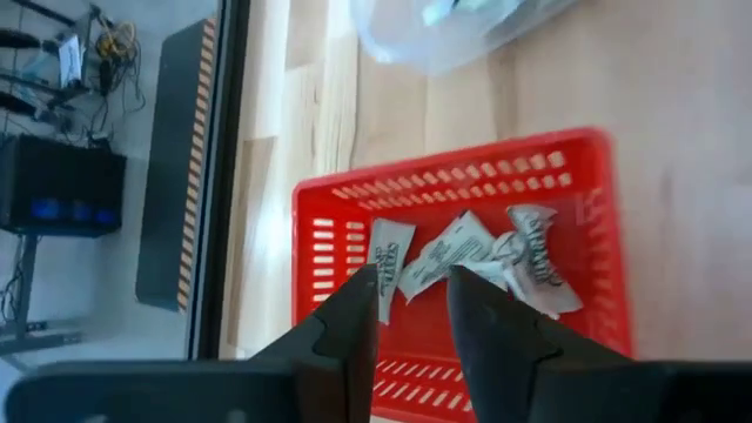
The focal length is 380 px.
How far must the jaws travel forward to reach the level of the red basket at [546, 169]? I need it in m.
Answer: 0.064 m
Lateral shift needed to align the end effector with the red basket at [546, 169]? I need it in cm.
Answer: right: 6.2 cm
